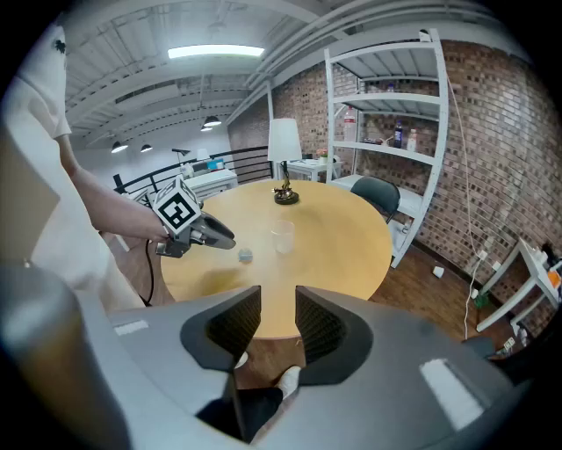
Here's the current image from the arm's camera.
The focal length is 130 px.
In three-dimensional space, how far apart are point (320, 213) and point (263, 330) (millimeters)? 476 mm.
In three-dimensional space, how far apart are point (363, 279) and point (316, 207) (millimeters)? 386 mm.
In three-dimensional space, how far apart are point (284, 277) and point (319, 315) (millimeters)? 250 mm.
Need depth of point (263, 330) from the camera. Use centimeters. 21.2 cm.
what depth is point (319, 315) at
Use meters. 0.076 m.
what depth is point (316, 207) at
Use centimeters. 60.3 cm.
